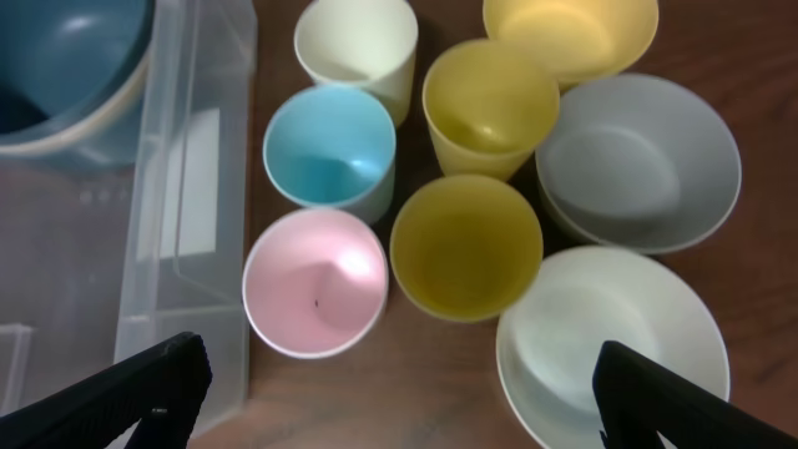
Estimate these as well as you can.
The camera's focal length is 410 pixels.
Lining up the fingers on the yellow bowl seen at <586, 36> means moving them 154 millimetres right and 73 millimetres up.
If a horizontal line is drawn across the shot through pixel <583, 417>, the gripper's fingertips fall above it.
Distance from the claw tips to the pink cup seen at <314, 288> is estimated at 200 millimetres.
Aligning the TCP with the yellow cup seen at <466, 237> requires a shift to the right.
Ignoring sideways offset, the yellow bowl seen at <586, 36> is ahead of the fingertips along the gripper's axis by 290 millimetres.
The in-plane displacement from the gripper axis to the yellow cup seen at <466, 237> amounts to 47 millimetres right and 51 millimetres down.
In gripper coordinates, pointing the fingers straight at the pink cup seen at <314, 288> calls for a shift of 58 millimetres left and 90 millimetres down.
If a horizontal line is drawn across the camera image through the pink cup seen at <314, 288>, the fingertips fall below it.
